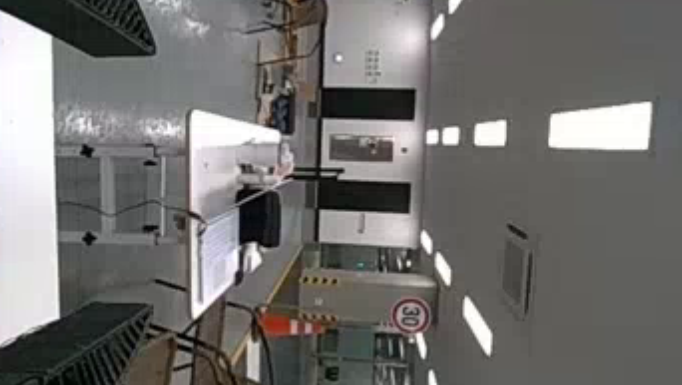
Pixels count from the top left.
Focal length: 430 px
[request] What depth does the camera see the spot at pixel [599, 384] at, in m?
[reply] 2.90 m
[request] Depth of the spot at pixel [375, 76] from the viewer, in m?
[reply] 8.46 m
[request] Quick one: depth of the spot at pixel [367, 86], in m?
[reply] 8.49 m
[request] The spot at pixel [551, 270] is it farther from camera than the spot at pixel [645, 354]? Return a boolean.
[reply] true
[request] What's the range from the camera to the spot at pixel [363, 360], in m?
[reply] 9.68 m
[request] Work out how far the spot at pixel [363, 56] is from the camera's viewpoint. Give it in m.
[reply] 8.41 m
